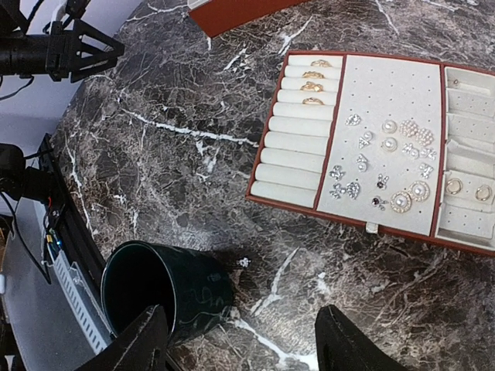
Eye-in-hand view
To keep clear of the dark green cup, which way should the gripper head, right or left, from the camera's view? right
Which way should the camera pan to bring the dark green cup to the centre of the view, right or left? left
